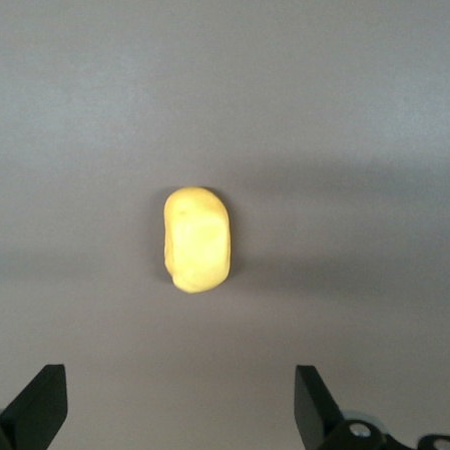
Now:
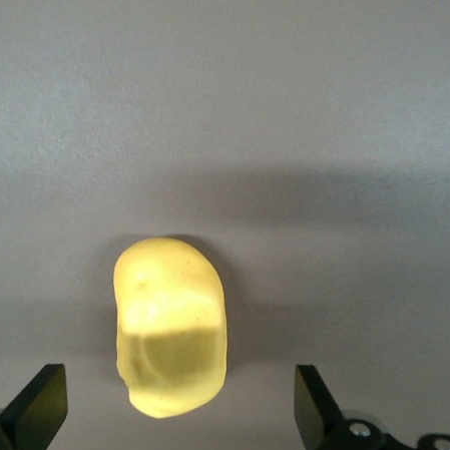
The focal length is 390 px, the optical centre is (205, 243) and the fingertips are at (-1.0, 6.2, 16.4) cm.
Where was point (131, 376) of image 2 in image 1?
[175, 265]
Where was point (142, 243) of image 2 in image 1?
[183, 189]
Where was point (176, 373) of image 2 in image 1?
[201, 263]
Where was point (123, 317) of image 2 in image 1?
[171, 230]
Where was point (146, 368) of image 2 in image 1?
[184, 260]
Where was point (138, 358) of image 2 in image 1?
[180, 254]
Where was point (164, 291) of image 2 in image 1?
[195, 215]
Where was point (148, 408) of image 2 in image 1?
[185, 284]
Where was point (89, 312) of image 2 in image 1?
[146, 234]
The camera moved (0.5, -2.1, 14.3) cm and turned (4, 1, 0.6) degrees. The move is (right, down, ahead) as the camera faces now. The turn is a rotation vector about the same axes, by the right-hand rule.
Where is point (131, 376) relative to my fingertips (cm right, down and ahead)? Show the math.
Match in image 1: (175, 265)
Lens distortion: small
Corrected for the turn = (175, 265) rotated by (-4, -1, -0.6) degrees = (168, 293)
Disparity in y = 293 - 376 = -83 px
Pixels from centre = 293 - 243 = 50 px
Depth = (focal length * move down - pixels from centre * move ahead) / disparity = (390 * (-2.1) - 50 * 14.3) / (-83) = (-819 - 715) / (-83) = -1534 / (-83) = 18.5 cm
Right of the camera = (x - centre x) * depth / focal length = (131 - 205) * 18.5 / 390 = -3.5 cm
Down from the camera = (y - centre y) * depth / focal length = (376 - 243) * 18.5 / 390 = 6.3 cm
Offset = (right, down, depth) - fingertips = (-3.5, 6.3, 18.5) - (-1.0, 6.2, 16.4) = (-2.5, 0.1, 2.1) cm
Would closing now pinch that exact spot? no
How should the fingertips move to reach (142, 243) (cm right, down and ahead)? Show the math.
Match in image 1: (183, 189)
Lens distortion: small
Corrected for the turn = (183, 189) rotated by (-4, -1, -0.6) degrees = (176, 217)
Disparity in x = 176 - 142 = 34 px
Pixels from centre = 176 - 205 = -29 px
Depth = (focal length * move right - pixels from centre * move ahead) / disparity = (390 * 0.5 - (-29) * 14.3) / 34 = (195 - (-414.7)) / 34 = 609.7 / 34 = 17.9 cm
Right of the camera = (x - centre x) * depth / focal length = (142 - 205) * 17.9 / 390 = -2.9 cm
Down from the camera = (y - centre y) * depth / focal length = (243 - 243) * 17.9 / 390 = 0.0 cm
Offset = (right, down, depth) - fingertips = (-2.9, 0.0, 17.9) - (-1.0, 6.2, 16.4) = (-1.9, -6.2, 1.5) cm
Would closing now pinch that exact spot? no
